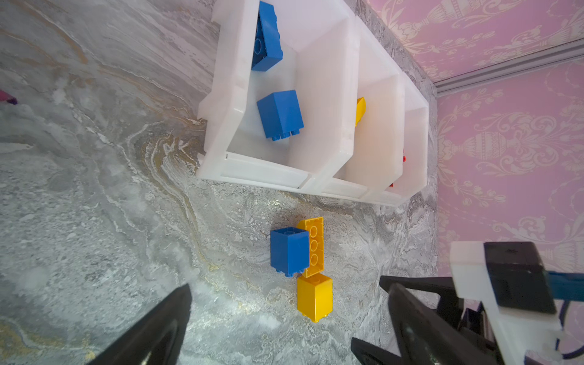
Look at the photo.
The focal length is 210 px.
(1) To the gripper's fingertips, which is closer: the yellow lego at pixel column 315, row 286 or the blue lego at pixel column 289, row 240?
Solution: blue lego
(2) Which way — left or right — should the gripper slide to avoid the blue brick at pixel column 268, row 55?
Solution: right
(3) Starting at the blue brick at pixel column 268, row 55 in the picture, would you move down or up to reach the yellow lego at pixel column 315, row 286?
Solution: down
